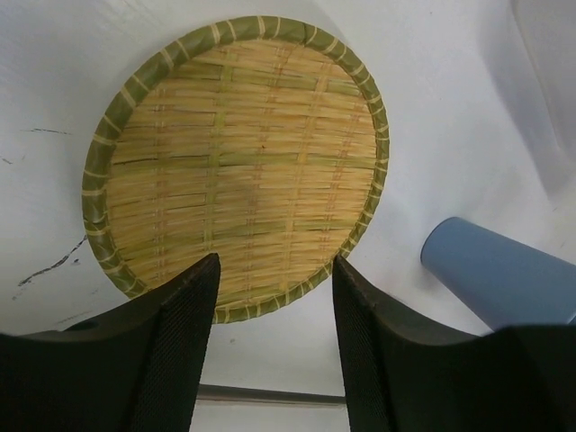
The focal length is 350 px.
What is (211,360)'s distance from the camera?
271 millimetres

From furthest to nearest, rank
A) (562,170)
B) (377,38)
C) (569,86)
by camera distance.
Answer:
(562,170) → (569,86) → (377,38)

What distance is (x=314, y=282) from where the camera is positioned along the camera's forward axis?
0.823 feet

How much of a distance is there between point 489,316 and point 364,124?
0.197 metres

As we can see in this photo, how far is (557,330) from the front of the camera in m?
0.034

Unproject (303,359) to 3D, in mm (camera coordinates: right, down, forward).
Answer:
(15, 133, 334)

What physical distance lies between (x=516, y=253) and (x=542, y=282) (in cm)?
3.1

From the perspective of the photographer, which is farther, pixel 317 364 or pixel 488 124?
pixel 317 364

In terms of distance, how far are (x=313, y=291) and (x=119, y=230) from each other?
169mm

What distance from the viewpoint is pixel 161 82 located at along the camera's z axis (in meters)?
0.146

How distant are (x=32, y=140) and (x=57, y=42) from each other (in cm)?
4.2

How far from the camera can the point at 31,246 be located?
0.168m

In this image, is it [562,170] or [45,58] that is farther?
[562,170]

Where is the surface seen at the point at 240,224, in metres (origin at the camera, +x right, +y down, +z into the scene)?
(-0.028, 0.003, 0.212)

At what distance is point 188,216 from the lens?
19.1 centimetres

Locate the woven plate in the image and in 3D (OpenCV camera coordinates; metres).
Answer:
(238, 162), at (-0.027, -0.031, 0.192)

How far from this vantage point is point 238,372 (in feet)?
0.965

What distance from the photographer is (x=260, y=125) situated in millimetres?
186
